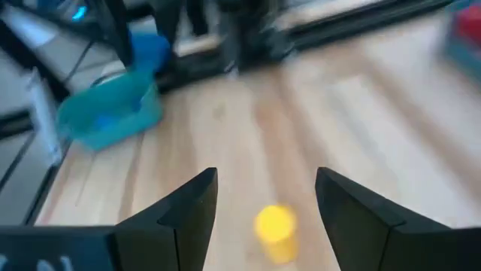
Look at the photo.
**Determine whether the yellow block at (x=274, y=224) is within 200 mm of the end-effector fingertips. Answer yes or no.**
Yes

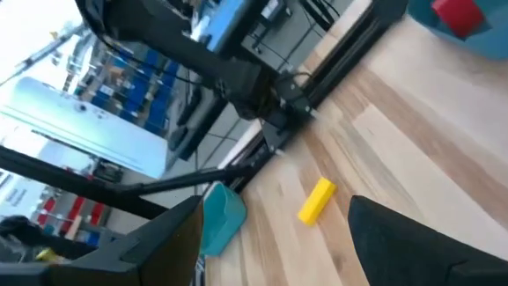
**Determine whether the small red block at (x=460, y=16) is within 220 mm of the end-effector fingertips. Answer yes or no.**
No

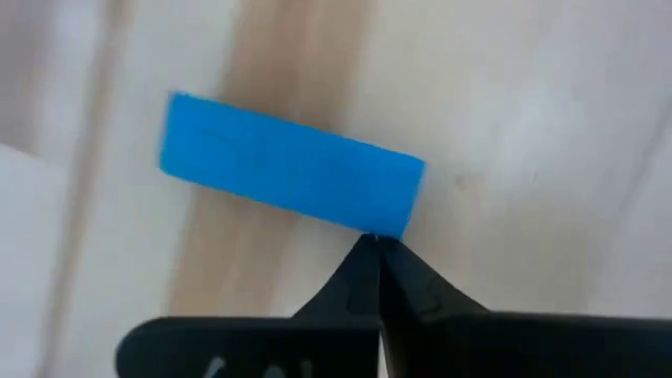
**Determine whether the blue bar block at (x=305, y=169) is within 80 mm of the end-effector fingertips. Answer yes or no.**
Yes

